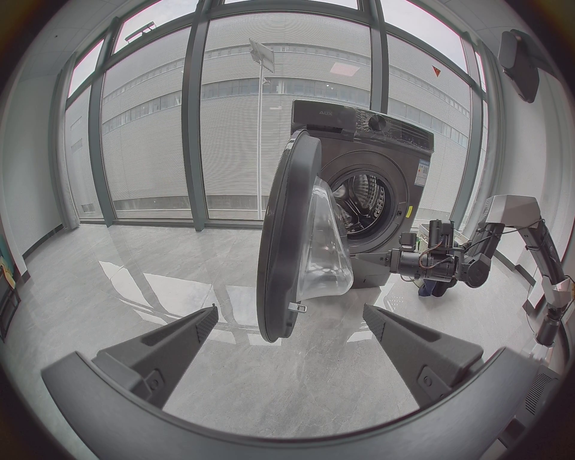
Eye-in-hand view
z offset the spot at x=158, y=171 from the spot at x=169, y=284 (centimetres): 43.3
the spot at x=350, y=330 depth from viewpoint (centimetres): 58.3
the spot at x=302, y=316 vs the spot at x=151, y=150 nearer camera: spot at x=302, y=316
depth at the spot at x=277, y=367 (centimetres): 44.9
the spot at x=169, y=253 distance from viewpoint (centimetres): 99.5
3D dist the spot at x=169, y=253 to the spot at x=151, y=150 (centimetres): 101.0
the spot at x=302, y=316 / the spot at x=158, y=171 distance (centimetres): 169.0
